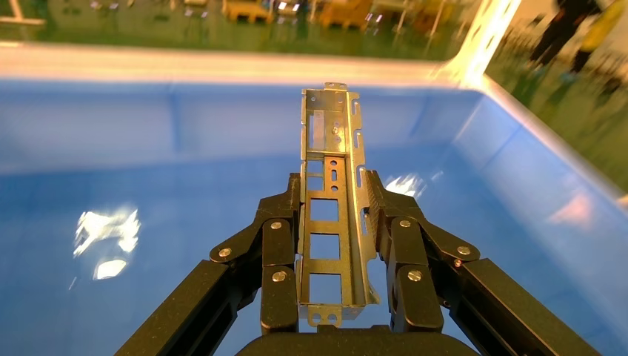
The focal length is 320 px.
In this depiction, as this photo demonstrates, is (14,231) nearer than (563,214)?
Yes

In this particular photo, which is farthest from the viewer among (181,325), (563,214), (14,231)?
(563,214)

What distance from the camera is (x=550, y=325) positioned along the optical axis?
7.6cm

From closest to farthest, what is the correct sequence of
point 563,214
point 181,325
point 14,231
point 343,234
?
1. point 181,325
2. point 343,234
3. point 14,231
4. point 563,214

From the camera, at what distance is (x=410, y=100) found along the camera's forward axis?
12.07 inches

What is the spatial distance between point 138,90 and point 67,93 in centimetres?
4.2

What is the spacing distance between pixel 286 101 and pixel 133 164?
13.1cm

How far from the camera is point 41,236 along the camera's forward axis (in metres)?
0.200

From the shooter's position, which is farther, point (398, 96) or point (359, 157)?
point (398, 96)

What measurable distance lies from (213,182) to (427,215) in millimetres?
184

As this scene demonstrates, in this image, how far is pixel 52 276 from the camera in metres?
0.186

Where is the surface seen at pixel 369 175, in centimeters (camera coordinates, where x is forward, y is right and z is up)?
(15.7, 2.6, 0.3)

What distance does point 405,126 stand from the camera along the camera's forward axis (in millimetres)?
328

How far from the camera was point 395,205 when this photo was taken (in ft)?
0.433

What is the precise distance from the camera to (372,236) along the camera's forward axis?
0.468ft

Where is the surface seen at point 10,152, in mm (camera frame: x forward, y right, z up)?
(220, -209, 20)

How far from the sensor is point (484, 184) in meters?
0.327

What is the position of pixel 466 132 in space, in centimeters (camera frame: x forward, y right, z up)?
(35.6, 16.9, 5.5)

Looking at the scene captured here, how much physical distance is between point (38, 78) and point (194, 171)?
0.368ft

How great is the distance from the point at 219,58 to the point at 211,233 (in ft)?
0.759

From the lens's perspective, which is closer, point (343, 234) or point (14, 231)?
point (343, 234)

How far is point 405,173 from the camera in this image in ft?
1.029

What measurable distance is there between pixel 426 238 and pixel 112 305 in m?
0.177
